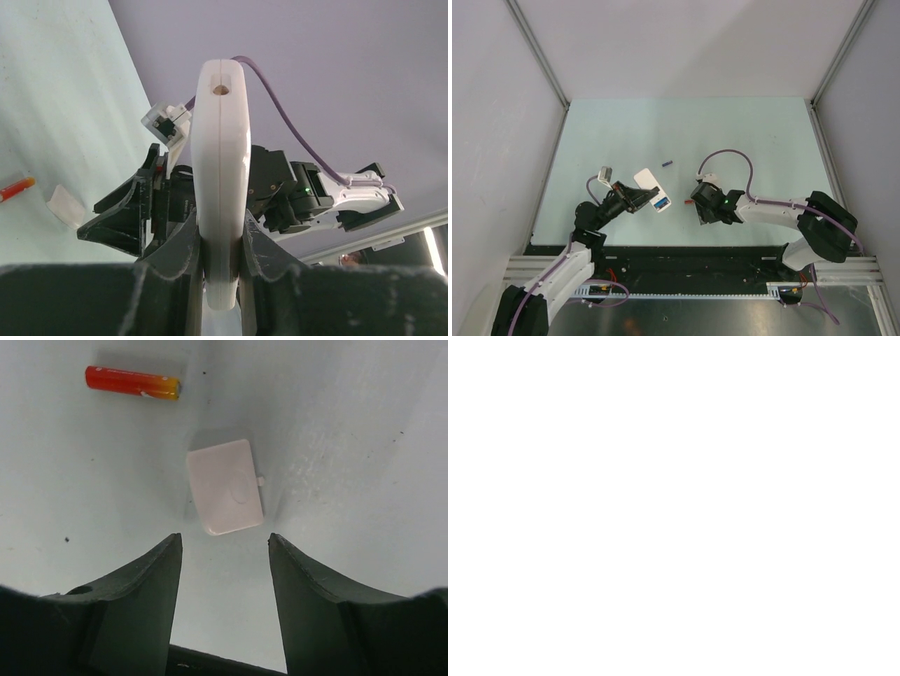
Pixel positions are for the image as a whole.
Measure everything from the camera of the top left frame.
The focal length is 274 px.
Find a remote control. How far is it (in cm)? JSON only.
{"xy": [222, 161], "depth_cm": 7.9}
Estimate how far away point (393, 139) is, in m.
0.795
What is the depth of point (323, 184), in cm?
35.9
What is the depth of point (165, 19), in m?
0.788
